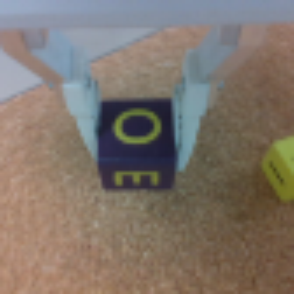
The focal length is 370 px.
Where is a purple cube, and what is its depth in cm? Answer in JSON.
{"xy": [138, 148], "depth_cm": 16.5}
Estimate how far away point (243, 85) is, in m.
0.326
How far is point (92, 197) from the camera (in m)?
0.271
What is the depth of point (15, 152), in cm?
28.6
